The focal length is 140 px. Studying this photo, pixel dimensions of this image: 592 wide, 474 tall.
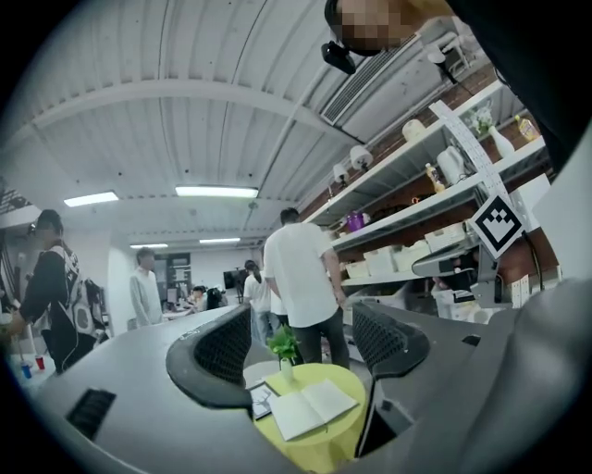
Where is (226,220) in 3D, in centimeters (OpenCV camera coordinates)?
(-208.8, -43.0, 365.6)

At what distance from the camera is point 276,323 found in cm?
187.5

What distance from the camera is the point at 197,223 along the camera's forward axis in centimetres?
334.0

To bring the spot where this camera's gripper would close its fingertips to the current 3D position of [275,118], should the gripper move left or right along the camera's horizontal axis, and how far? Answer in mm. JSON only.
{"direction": "left", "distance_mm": 306}

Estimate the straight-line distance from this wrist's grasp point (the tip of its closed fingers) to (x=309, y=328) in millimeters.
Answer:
980

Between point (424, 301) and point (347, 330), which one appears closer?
point (424, 301)

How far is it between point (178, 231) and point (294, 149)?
13.500ft

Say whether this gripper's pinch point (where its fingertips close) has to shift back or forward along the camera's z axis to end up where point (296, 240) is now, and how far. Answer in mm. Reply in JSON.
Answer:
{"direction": "forward", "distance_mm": 894}

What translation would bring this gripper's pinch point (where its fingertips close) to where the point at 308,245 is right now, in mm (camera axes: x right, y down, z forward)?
(51, 17, 884)

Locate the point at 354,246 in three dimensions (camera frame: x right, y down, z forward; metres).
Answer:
(0.814, 0.160, 2.005)

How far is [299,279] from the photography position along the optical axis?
3.080 ft

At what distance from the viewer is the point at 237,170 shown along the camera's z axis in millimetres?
2028

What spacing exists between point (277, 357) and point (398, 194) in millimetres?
2012

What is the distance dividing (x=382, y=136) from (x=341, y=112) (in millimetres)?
636

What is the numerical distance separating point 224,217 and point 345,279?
335.7 cm

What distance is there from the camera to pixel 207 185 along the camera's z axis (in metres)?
1.696

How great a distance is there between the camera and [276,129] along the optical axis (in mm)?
1506

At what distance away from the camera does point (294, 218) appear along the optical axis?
1.186 m

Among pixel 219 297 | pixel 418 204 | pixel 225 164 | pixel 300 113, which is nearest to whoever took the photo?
pixel 418 204

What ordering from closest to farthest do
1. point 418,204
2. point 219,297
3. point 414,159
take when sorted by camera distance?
point 418,204 < point 414,159 < point 219,297

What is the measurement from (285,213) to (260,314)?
1.577 metres

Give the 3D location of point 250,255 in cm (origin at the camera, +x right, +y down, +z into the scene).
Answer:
(-203.4, 81.3, 546.3)

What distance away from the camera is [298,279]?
94.0 cm

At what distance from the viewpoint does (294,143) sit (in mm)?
1783

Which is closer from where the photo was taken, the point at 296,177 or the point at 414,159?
the point at 414,159

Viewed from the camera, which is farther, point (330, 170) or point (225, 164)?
point (330, 170)

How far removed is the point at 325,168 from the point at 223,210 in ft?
8.220
